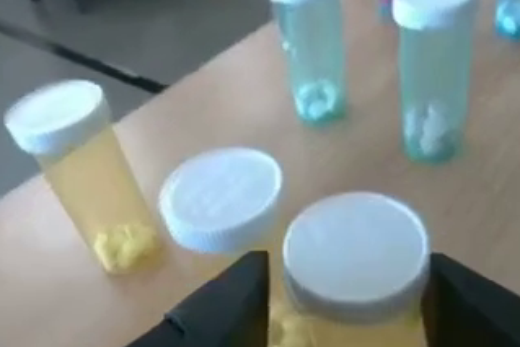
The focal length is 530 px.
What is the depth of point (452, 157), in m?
0.199
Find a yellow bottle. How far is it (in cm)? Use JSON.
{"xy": [356, 237], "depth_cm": 9.5}
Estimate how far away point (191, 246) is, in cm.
10.7
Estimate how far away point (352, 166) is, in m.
0.203
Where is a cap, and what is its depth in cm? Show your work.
Pixel: (222, 189)
Endpoints: (158, 201), (279, 201)
Apparent span = 279 - 158 = 121 px
Real span ≈ 2.6 cm
Distance = focal length * real span / apparent span = 530 * 2.6 / 121 = 11.4 cm
